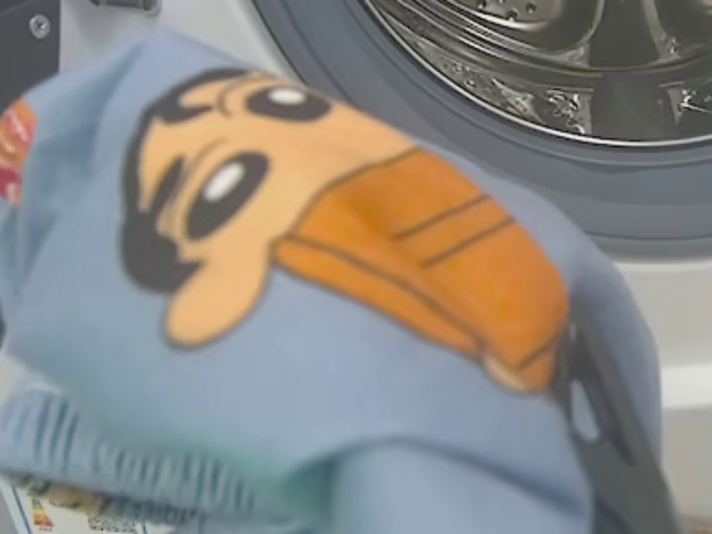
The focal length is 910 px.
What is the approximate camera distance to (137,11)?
34.4 cm

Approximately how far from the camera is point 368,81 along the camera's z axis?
0.360 metres

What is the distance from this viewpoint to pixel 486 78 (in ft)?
1.576

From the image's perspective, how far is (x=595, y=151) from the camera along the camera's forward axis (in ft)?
1.361

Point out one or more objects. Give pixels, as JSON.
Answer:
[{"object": "garment", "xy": [297, 260]}]
